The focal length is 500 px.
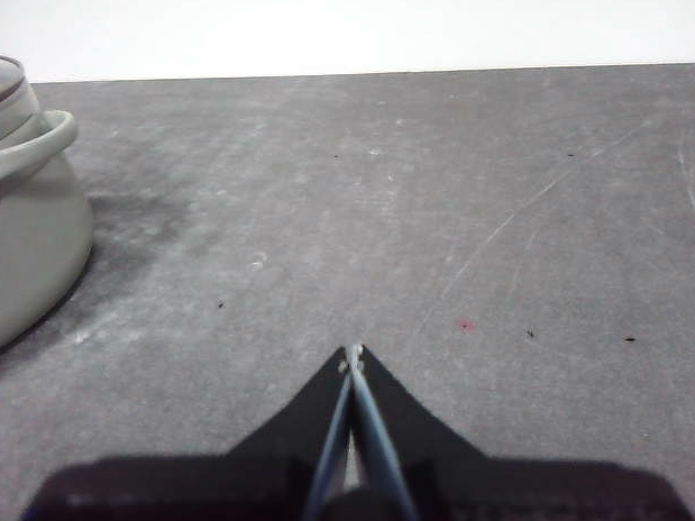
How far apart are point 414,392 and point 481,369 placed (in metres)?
0.039

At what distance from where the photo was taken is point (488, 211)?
1.309ft

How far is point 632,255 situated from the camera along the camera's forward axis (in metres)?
0.339

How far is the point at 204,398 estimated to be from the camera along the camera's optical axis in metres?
0.273

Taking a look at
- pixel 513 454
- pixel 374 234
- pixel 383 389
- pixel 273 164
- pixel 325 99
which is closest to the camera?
pixel 383 389

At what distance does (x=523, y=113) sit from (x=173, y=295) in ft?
1.382

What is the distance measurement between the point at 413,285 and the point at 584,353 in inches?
4.29

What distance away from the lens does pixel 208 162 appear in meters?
0.525

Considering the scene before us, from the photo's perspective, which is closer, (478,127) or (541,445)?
(541,445)

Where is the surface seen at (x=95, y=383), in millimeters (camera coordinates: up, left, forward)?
(-70, 142, 289)

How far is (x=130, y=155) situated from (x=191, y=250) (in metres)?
0.229

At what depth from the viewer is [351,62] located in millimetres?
738

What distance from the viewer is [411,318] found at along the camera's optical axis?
1.015 feet

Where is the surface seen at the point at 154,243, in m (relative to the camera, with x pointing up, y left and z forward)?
(0.014, 0.153, 0.405)

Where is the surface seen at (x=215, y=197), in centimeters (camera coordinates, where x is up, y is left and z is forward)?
(5.8, 12.0, 46.2)

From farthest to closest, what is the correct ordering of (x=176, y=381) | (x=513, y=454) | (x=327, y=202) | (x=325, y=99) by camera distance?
(x=325, y=99), (x=327, y=202), (x=176, y=381), (x=513, y=454)

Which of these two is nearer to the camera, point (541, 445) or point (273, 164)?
point (541, 445)

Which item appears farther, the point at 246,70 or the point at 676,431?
the point at 246,70

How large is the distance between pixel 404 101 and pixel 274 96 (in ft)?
0.603

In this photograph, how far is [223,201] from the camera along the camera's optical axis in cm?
45.3

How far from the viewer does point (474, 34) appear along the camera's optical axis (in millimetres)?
685

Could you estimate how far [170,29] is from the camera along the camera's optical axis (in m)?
0.762

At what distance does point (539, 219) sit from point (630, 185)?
0.095 meters
